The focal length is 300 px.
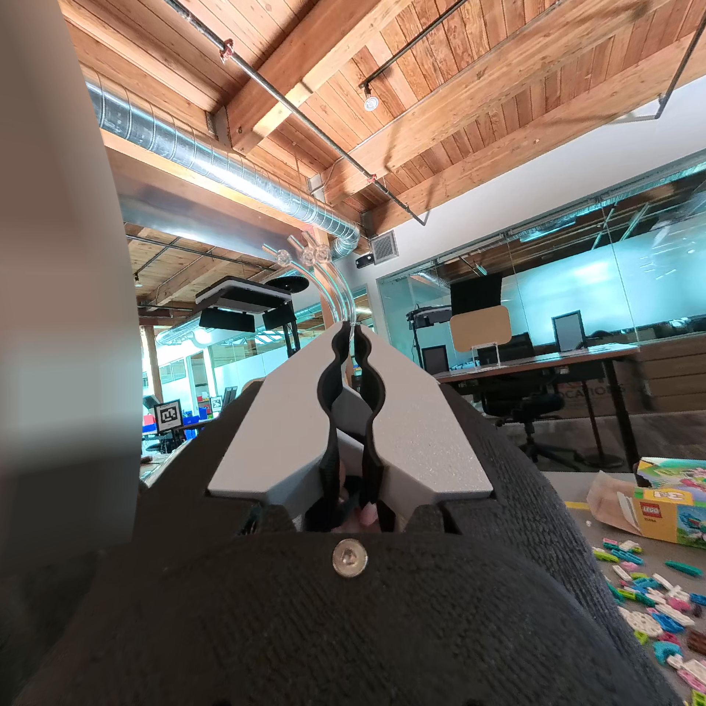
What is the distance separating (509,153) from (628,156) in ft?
3.71

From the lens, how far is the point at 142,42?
1966mm

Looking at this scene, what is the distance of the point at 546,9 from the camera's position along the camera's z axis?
2255 mm

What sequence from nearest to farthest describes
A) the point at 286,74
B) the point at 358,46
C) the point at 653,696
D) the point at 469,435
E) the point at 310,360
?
the point at 653,696, the point at 469,435, the point at 310,360, the point at 358,46, the point at 286,74

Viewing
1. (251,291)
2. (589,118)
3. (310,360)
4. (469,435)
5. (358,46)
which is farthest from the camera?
(589,118)

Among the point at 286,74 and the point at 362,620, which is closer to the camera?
the point at 362,620

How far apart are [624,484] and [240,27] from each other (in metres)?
3.11

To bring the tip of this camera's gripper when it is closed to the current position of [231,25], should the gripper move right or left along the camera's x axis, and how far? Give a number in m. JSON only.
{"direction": "left", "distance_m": 0.808}

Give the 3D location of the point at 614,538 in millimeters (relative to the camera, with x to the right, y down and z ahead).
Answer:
(406, 288, 461)

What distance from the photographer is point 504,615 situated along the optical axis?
0.143ft

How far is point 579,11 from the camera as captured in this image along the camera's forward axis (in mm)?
2168

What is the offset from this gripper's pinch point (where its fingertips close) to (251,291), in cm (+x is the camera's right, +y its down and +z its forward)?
(-33.9, -19.1, 83.6)

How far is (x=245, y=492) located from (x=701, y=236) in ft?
14.75

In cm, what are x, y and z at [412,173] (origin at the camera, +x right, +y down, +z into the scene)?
(78.5, -235.4, 389.0)

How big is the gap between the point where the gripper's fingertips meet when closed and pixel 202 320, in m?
1.03

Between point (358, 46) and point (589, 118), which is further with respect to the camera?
point (589, 118)

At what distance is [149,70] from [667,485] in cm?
341.5

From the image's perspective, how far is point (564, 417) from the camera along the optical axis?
3439 millimetres

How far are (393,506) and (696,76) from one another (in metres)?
4.84

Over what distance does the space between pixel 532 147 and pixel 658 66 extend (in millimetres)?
1085

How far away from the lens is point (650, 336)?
305.2cm

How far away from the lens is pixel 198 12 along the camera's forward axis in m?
1.87

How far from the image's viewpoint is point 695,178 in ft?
9.32

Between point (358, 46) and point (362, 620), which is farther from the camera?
point (358, 46)

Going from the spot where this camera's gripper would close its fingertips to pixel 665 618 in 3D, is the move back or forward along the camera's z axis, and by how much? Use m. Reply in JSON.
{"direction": "forward", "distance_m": 0.164}

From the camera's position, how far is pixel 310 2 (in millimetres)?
1941

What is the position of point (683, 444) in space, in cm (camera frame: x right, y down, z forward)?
(255.1, 70.5, 228.4)
